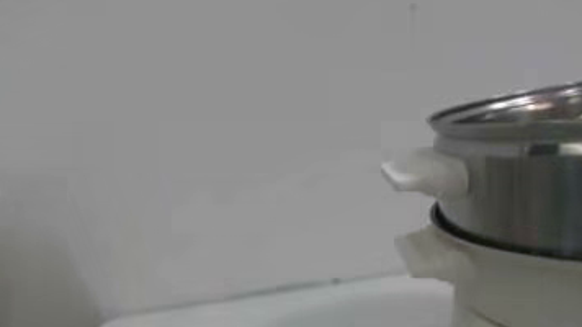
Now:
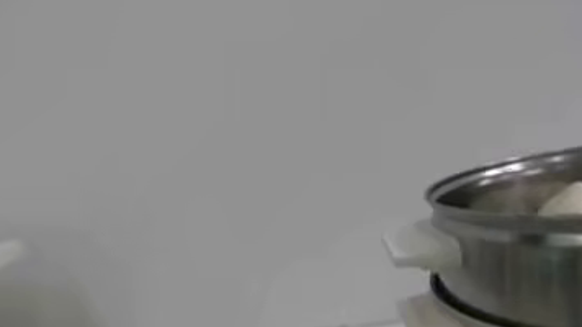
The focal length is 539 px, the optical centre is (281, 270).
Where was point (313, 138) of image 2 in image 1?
[305, 78]
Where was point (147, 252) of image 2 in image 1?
[131, 200]
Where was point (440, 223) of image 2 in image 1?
[444, 146]
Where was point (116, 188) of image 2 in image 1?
[97, 131]
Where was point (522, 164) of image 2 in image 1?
[530, 97]
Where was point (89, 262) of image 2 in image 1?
[69, 210]
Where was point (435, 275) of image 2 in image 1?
[437, 207]
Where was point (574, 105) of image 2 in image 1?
[580, 46]
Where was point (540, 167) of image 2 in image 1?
[549, 101]
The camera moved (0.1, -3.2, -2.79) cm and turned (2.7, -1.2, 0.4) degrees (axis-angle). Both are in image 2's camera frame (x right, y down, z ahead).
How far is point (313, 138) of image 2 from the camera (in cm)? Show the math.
In image 1: (305, 78)
Lens distortion: small
Without the rotation = (305, 78) rotated by (-2.7, 1.2, -0.4) degrees = (315, 106)
Shift in y = 106 - 138 = -32 px
Pixels from centre = 106 - 270 = -164 px
Depth = (focal length * move down - pixels from centre * move ahead) / shift = (539 * (-3.2) - (-164) * (-2.79)) / (-32) = (-1724.8 - 457.56) / (-32) = -2182.36 / (-32) = 68.2 cm
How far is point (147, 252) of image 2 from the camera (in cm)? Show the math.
In image 1: (131, 200)
Lens distortion: small
Without the rotation = (131, 200) rotated by (-2.7, 1.2, -0.4) degrees = (143, 227)
Shift in y = 227 - 252 = -25 px
Pixels from centre = 227 - 270 = -43 px
Depth = (focal length * move down - pixels from centre * move ahead) / shift = (539 * (-3.2) - (-43) * (-2.79)) / (-25) = (-1724.8 - 119.97) / (-25) = -1844.77 / (-25) = 73.8 cm
